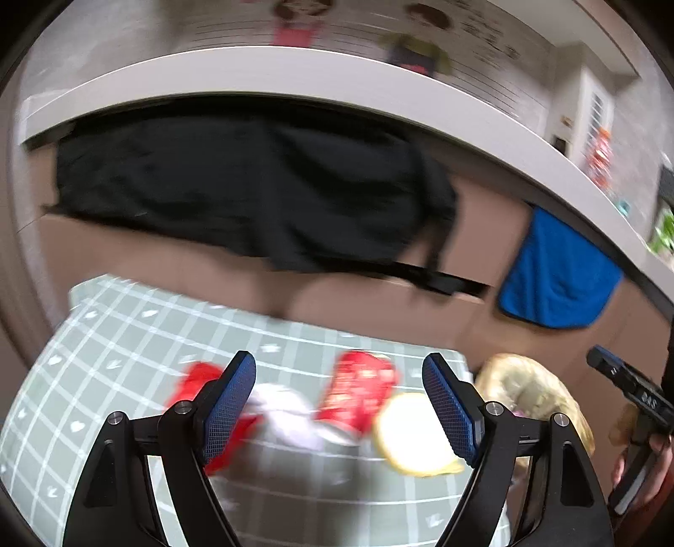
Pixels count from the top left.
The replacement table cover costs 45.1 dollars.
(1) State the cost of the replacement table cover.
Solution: 45.1 dollars
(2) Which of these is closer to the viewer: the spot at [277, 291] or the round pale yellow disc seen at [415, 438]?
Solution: That would be the round pale yellow disc seen at [415, 438].
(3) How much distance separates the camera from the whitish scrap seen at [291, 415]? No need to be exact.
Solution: Somewhere near 23cm.
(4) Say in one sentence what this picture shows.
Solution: A black two-fingered gripper is held over a table with a checked cloth, on which lie a red printed can-like item, a round pale disc, and some red and whitish items.
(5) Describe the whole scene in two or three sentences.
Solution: A table covered with a grey-green and white checked cloth holds a few small red, white and pale yellow items, with a bin lined with a pale bag beside it. Behind it, a black garment and a blue cloth hang below a curved pale ledge, and cartoon figures decorate the wall above. Black gripper fingers reach in from the bottom, and part of another black device held by a hand is visible at the right.
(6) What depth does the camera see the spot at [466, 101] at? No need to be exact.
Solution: That's 18cm.
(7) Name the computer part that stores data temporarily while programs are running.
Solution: RAM
